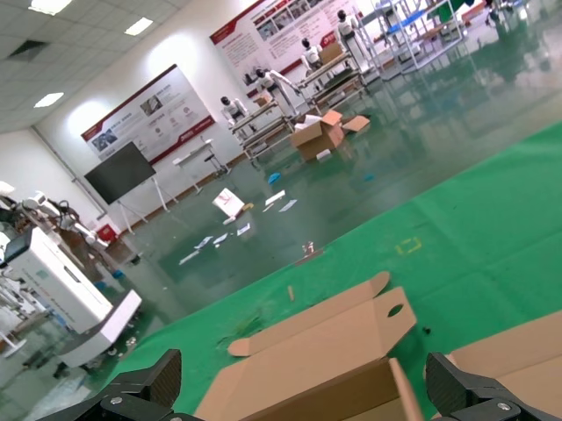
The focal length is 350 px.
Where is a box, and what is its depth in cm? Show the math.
Location: (325, 135)
Opposite edges: (298, 150), (340, 124)
Apparent span = √((340 - 298)² + (150 - 124)²) = 49 px
Actual span ≈ 63.4 cm
Distance from the camera = focal length × actual span / apparent span = 350 × 63.4 / 49 = 452.9 cm
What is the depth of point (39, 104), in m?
6.864
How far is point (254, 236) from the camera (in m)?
3.468
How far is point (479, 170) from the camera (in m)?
0.659
